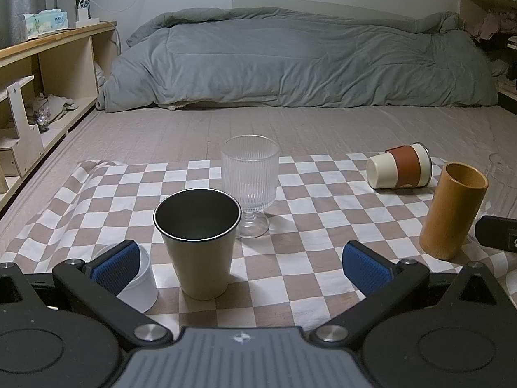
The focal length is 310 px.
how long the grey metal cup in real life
113 mm

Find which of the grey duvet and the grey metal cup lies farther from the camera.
The grey duvet

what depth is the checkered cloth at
473 mm

